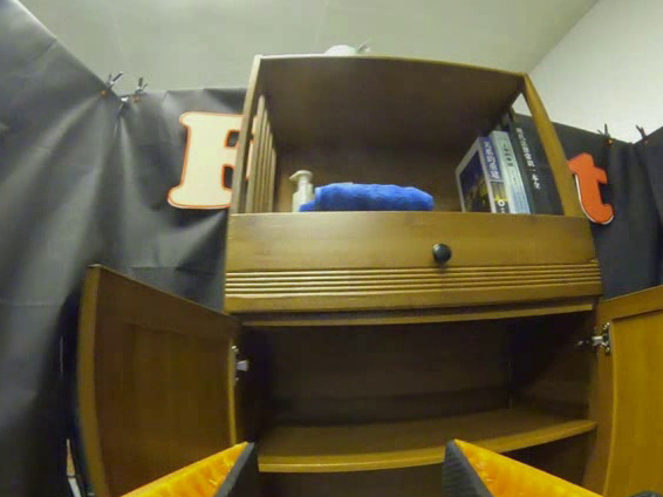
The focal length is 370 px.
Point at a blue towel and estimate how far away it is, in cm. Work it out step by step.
Pixel: (340, 196)
Endpoints: (314, 196), (430, 196)
Span in pixels = 430 - 314 = 116 px
Real span ~ 16.4 cm
Depth = focal length * real span / span in pixels = 370 * 16.4 / 116 = 52.3 cm
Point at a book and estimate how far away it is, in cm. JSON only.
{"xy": [496, 135], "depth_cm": 66.1}
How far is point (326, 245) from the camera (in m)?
0.460
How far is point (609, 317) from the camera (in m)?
0.430
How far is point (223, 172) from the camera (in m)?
0.837
